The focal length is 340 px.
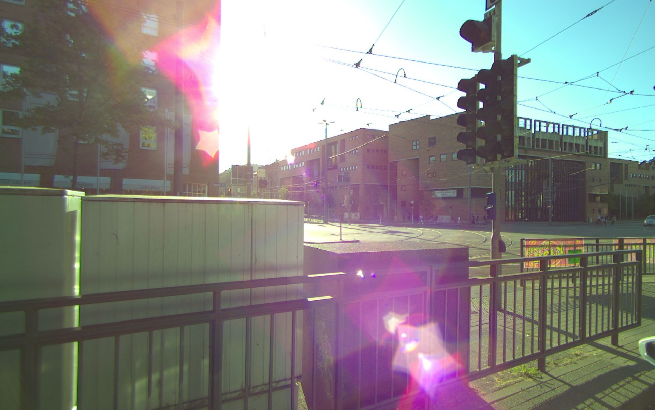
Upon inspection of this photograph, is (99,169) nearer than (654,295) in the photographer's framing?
No

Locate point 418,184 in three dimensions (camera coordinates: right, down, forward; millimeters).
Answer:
(18602, -4684, 70744)

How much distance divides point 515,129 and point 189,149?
86.0 ft

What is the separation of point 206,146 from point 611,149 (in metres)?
32.4

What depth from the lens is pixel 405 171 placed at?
73.7 m

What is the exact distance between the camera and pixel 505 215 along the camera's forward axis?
65297 mm

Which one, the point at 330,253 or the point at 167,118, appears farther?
the point at 167,118

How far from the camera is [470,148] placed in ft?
17.2

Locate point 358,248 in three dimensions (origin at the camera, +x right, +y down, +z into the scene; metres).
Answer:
(1.17, 1.63, 13.99)

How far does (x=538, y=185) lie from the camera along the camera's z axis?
6500cm

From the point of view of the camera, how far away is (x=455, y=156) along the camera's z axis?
17.9 feet

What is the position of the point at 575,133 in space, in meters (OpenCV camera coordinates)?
(53.80, -15.50, 73.59)

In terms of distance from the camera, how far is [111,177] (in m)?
24.0

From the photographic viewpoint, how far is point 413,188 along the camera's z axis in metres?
73.4

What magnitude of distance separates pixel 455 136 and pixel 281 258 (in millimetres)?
7086

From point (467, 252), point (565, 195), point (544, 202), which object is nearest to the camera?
point (467, 252)

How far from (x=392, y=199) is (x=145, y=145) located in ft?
170

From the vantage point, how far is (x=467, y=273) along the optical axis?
28.2ft

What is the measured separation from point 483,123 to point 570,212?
78991mm

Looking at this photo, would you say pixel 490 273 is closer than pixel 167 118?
Yes

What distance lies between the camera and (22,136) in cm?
1819

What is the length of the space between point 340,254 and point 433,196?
59.6 m

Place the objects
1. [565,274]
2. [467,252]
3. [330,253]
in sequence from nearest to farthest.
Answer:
[565,274] → [330,253] → [467,252]
